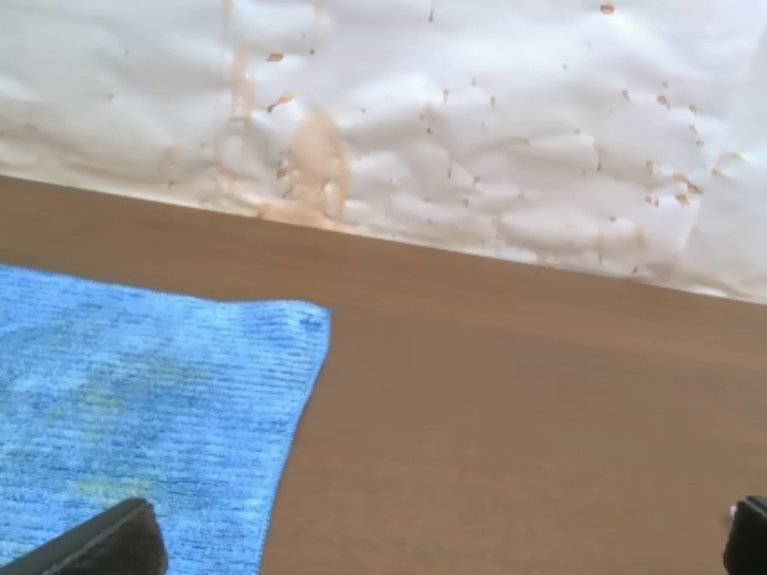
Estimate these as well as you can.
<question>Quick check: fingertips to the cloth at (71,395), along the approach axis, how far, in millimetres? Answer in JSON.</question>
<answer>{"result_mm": 197}</answer>
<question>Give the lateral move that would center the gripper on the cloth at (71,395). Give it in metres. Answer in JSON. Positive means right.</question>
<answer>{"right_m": -0.221}</answer>
